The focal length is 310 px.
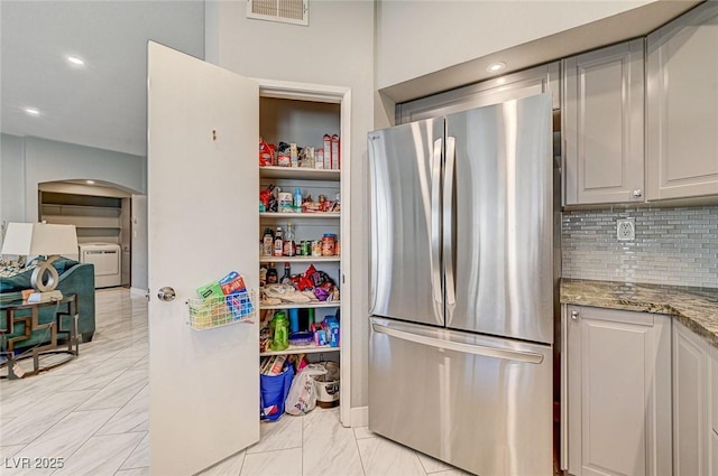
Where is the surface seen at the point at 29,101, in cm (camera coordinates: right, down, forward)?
(-411, -171, 391)

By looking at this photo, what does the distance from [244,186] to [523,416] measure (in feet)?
5.93

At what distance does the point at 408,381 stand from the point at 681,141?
171 centimetres

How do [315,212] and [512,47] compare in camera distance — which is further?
[315,212]

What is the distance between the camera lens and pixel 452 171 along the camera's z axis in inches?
62.1

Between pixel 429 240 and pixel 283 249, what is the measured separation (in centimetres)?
106

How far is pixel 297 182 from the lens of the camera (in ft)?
7.87

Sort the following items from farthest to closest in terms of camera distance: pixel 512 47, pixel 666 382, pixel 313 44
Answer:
pixel 313 44
pixel 512 47
pixel 666 382

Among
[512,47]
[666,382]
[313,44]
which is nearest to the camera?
[666,382]

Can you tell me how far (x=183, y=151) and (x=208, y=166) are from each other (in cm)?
13

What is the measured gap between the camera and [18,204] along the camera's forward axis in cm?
501

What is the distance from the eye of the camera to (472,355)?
1541 millimetres

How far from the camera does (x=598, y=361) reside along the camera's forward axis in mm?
1383

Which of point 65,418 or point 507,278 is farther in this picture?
point 65,418

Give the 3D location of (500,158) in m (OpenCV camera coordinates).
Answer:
(0.67, -0.38, 1.48)

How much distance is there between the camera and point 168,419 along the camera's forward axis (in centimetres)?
150

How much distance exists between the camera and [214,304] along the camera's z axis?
158 centimetres

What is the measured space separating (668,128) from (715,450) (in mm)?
1267

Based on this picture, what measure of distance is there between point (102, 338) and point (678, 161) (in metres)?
5.40

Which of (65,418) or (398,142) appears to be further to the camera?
(65,418)

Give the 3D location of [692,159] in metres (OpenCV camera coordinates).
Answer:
(1.43, -0.34, 1.35)

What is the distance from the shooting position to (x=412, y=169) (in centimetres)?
170

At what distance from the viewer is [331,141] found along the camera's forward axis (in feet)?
7.12
